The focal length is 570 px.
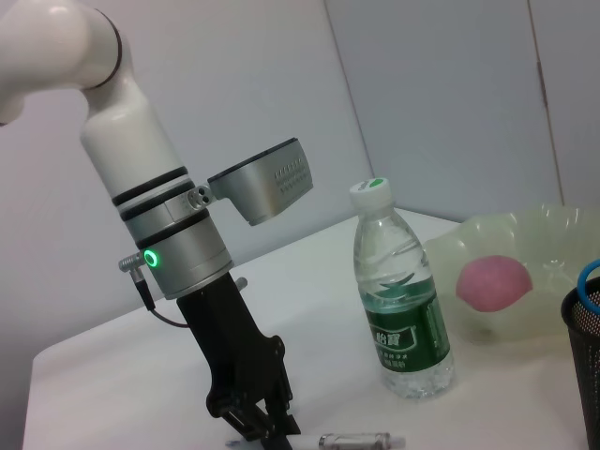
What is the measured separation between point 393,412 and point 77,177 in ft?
1.881

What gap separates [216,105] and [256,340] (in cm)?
52.9

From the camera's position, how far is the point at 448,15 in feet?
2.203

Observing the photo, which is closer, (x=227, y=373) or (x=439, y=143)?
(x=227, y=373)

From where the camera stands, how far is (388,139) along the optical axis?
89.7 centimetres

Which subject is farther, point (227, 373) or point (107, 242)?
point (107, 242)

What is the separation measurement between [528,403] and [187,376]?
351 millimetres

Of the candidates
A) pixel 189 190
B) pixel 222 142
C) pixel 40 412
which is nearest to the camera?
pixel 189 190

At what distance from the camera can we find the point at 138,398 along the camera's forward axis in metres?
0.600

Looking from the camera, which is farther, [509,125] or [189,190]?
[509,125]

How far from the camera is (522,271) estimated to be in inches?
20.65

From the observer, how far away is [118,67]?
39.1 centimetres

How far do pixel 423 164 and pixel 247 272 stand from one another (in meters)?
0.314

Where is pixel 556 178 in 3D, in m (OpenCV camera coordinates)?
(0.275, -0.052, 0.630)

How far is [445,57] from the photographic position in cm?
70.6

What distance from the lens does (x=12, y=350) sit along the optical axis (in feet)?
2.705

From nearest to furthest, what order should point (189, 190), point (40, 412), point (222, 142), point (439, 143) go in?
1. point (189, 190)
2. point (40, 412)
3. point (439, 143)
4. point (222, 142)

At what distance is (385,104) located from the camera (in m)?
0.864

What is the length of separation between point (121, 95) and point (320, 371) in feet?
1.018

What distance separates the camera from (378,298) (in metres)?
0.442

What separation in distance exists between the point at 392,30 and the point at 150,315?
523 millimetres

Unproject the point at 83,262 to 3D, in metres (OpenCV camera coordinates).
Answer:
(-0.327, 0.054, 0.840)

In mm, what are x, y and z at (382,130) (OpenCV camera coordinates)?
(120, -152, 903)
